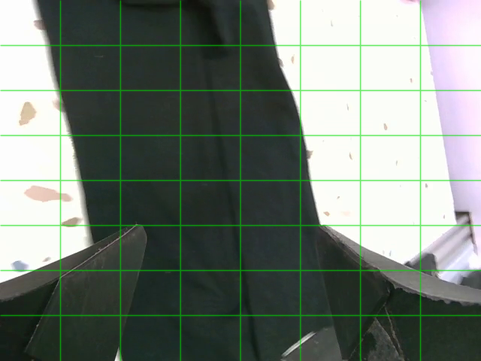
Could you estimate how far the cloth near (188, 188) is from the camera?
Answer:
I'd estimate 271 mm.
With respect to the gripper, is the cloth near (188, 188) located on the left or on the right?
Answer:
I'd say left.
